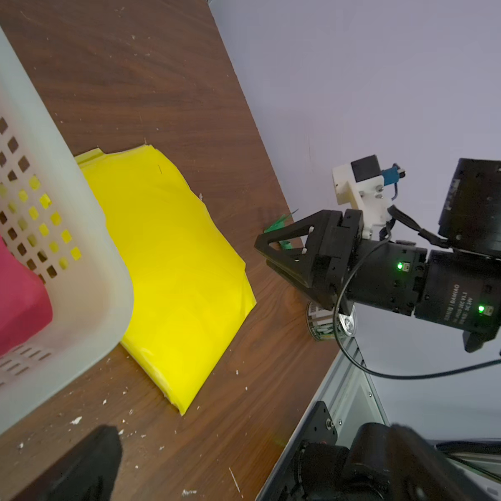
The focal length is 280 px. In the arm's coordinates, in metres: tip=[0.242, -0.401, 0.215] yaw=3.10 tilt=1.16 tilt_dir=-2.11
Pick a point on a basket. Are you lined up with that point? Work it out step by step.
Basket: pixel (92, 243)
Spot straight below the gripper: (60, 420)
Offset right in the image ≈ -0.039 m, after correcting for the viewing angle (in raw pixels, the point is right of the landing spot)
Offset up in the image ≈ 0.082 m
Image right, in the arm's axes = (cos(yaw), sin(yaw)) = (cos(3.10), sin(3.10)) = (-0.999, 0.042)
Image up, in the arm's axes = (-sin(yaw), cos(yaw)) = (-0.042, -0.999)
Move = offset right * image right + offset up * image up = -0.039 * (-0.999, 0.042) + 0.082 * (-0.042, -0.999) = (0.036, -0.084) m
Target = tip + move = (0.242, -0.401) + (0.036, -0.084) = (0.278, -0.485) m
Distance to move = sqrt(0.036^2 + (-0.084)^2) = 0.091 m
Lined up (within 0.02 m)? 0.091 >= 0.02, so no
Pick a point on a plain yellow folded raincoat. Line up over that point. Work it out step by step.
Plain yellow folded raincoat: pixel (169, 268)
Spot straight below the gripper: (60, 420)
Offset right in the image ≈ 0.063 m
Offset up in the image ≈ 0.136 m
Image right, in the arm's axes = (cos(yaw), sin(yaw)) = (cos(3.10), sin(3.10)) = (-0.999, 0.042)
Image up, in the arm's axes = (-sin(yaw), cos(yaw)) = (-0.042, -0.999)
Move = offset right * image right + offset up * image up = 0.063 * (-0.999, 0.042) + 0.136 * (-0.042, -0.999) = (-0.069, -0.133) m
Target = tip + move = (0.242, -0.401) + (-0.069, -0.133) = (0.173, -0.534) m
Distance to move = sqrt((-0.069)^2 + (-0.133)^2) = 0.150 m
Lined up before the move (within 0.02 m)? 0.150 >= 0.02, so no
